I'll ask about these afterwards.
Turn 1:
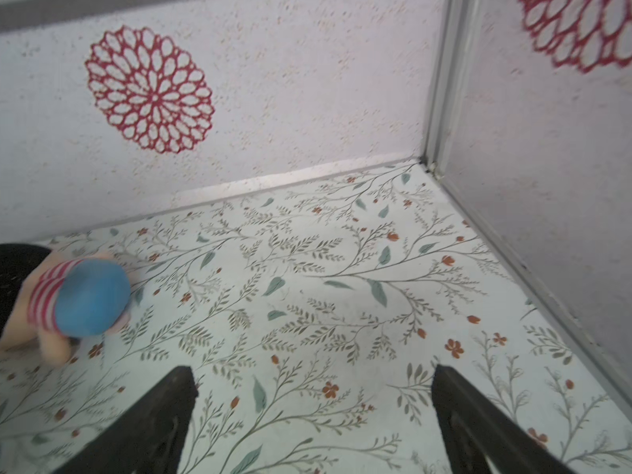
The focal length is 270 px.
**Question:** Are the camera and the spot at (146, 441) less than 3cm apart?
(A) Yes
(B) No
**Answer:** B

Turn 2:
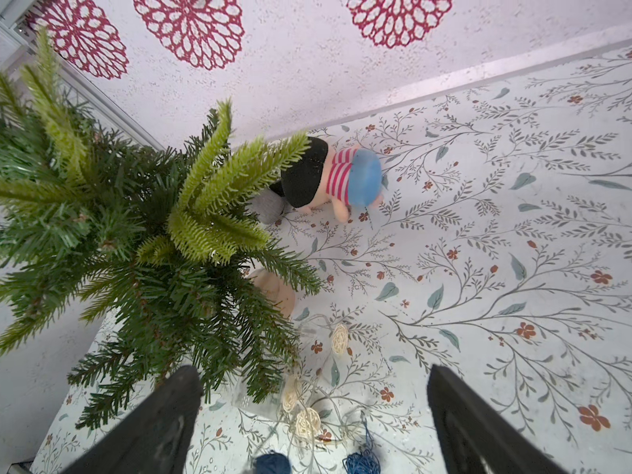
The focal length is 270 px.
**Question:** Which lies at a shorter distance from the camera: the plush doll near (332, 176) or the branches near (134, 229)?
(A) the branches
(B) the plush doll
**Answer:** A

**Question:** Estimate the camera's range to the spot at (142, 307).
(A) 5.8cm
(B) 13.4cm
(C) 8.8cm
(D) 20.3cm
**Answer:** D

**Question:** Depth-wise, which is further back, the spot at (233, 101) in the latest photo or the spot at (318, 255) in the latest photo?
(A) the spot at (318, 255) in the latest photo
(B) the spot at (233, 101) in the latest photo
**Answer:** B

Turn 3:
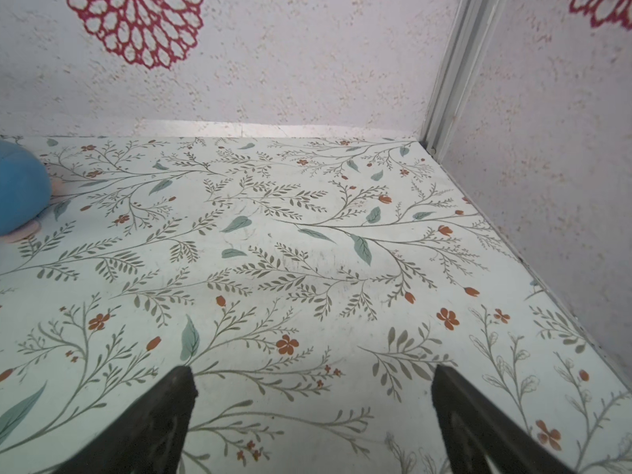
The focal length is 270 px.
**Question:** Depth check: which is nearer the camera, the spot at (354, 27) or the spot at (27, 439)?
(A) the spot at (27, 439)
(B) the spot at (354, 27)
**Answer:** A

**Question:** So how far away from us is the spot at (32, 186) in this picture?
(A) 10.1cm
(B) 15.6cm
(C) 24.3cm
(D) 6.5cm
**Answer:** C

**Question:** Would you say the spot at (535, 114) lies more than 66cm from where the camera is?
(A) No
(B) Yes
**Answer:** A

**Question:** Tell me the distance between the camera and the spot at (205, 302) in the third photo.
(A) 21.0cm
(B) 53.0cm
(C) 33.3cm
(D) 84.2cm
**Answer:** A

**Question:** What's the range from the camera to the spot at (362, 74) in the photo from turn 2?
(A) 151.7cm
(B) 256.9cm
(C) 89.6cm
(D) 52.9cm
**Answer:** D

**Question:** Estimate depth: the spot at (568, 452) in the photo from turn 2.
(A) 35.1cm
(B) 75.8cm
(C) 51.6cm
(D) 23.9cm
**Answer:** D

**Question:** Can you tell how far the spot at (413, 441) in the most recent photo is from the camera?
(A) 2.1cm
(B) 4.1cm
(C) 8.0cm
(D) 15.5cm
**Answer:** D

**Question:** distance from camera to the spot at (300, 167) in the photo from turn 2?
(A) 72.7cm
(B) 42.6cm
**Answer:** B

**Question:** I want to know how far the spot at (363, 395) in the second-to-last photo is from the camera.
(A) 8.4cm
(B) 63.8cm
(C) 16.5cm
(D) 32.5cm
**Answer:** D

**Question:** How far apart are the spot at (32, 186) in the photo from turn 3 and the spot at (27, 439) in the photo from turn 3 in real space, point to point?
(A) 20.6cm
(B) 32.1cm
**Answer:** A

